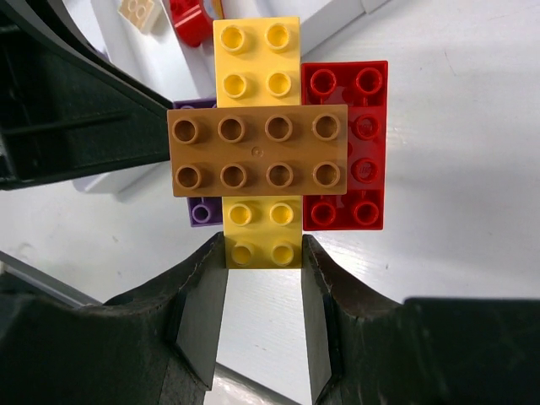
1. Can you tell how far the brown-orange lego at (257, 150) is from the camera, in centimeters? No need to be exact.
It's 11 centimeters away.
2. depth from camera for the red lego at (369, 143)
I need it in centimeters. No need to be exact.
That's 13 centimeters.
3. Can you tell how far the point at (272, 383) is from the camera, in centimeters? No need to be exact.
Approximately 30 centimeters.
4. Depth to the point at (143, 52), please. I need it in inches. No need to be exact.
It's roughly 14 inches from the lens.
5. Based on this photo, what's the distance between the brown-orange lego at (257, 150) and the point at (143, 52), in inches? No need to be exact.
Somewhere around 13 inches.
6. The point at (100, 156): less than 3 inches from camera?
no
